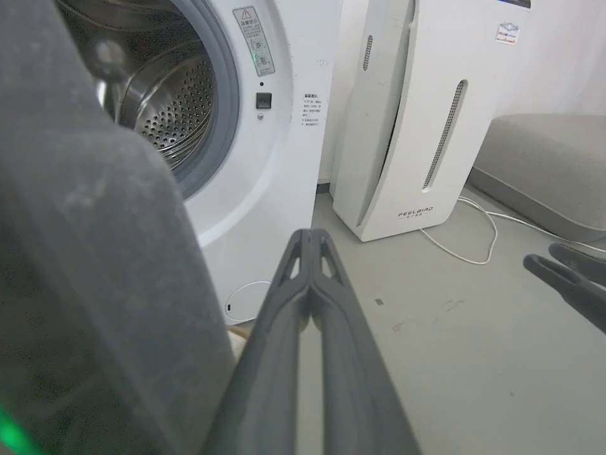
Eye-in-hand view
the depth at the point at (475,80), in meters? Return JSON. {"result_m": 0.742}
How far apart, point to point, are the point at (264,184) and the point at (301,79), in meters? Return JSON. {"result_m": 0.168}
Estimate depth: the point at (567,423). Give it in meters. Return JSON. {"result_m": 0.567}
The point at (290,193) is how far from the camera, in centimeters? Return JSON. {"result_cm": 51.7}
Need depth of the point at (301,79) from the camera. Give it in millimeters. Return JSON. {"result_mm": 417}
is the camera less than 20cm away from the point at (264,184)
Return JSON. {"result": false}
